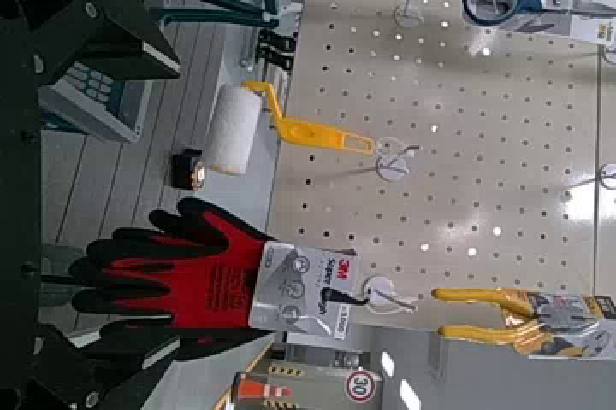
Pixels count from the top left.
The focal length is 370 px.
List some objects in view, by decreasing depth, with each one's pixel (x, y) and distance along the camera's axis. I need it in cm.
metal pegboard hook: [392, 152]; 44.6 cm
metal pegboard hook: [379, 289]; 41.8 cm
paint roller: [238, 108]; 34.2 cm
yellow handled pliers: [536, 325]; 34.0 cm
red black work glove: [199, 272]; 31.0 cm

